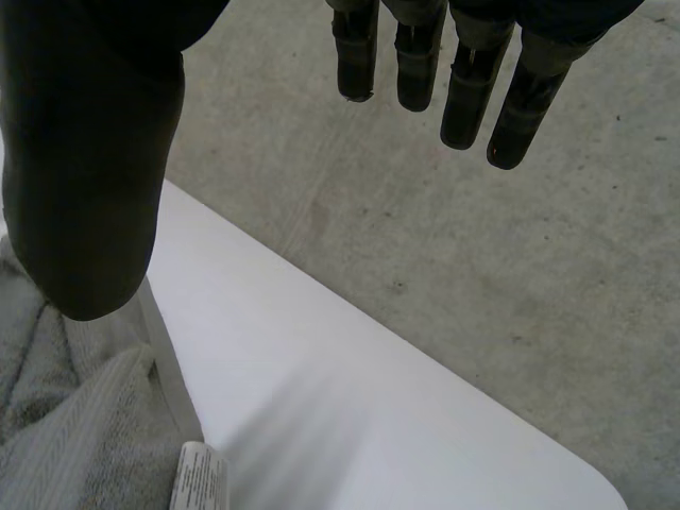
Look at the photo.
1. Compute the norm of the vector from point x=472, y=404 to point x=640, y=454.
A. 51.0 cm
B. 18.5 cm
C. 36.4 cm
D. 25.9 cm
D
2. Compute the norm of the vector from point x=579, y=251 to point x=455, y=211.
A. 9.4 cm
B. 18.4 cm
B
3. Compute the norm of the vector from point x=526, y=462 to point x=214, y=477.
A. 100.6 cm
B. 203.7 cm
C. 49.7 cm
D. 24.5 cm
C
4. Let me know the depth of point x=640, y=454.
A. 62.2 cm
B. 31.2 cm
A
